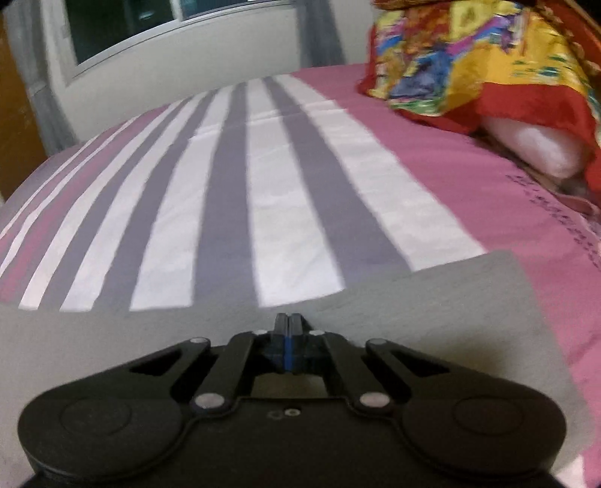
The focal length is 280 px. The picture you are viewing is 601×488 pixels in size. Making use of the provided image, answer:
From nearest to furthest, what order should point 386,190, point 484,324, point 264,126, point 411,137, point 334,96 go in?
point 484,324
point 386,190
point 411,137
point 264,126
point 334,96

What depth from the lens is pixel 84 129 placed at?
1437mm

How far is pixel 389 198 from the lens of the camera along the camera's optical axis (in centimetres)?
24.1

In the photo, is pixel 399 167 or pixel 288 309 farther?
pixel 399 167

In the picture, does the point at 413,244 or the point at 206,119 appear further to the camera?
the point at 206,119

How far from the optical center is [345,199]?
248 millimetres

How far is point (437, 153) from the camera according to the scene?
29.7cm

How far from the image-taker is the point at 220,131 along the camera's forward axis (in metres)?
0.44

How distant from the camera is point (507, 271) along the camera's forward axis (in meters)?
0.16

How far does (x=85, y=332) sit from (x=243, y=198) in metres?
0.19

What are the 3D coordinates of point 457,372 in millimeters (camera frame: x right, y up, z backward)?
(45, -31, -67)

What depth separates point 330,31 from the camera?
1288 millimetres

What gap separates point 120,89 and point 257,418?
7.080 feet

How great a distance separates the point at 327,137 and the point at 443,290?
0.27 metres

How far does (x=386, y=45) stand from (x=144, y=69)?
1687 mm

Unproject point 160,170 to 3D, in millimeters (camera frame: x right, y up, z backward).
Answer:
(-207, 139, -365)

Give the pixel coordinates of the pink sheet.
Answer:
(556, 222)

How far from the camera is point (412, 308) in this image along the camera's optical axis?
0.519 feet
